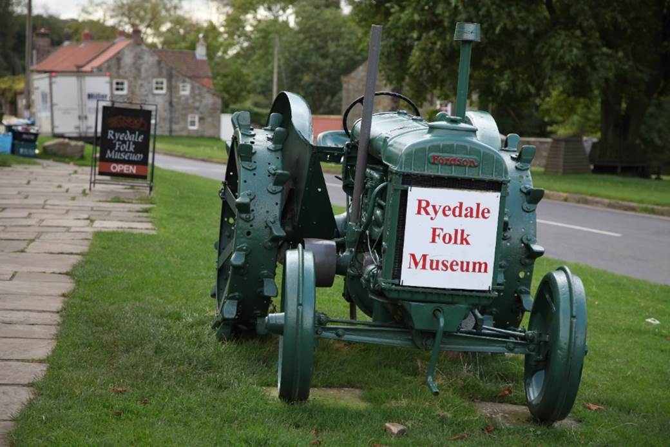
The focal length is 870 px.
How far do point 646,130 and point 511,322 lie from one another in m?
33.1

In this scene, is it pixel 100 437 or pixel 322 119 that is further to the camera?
pixel 322 119

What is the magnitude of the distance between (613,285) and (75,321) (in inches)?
230

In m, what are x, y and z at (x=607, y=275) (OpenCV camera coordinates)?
(3.11, 0.60, 9.95)

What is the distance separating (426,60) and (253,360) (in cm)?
2094

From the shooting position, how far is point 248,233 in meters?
5.31

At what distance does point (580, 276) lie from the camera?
9.62 metres

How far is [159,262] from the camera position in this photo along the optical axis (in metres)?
8.55

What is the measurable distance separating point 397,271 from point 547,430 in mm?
1172

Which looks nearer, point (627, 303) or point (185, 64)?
point (627, 303)

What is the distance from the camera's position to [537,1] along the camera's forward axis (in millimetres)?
24656

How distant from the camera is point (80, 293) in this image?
696cm

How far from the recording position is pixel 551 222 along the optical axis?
15219mm

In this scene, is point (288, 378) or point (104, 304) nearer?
point (288, 378)

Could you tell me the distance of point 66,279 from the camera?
7594mm

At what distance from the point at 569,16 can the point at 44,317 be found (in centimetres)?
2176

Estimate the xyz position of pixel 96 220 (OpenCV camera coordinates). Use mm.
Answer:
(-3164, -43, 11547)

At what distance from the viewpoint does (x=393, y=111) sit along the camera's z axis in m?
6.21

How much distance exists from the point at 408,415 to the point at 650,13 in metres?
23.2

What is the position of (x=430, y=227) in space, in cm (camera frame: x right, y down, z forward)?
(47, 2, 426)

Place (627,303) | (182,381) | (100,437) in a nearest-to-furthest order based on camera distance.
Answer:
1. (100,437)
2. (182,381)
3. (627,303)

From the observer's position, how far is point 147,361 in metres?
5.12

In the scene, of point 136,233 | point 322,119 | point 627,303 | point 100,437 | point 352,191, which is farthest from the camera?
point 322,119
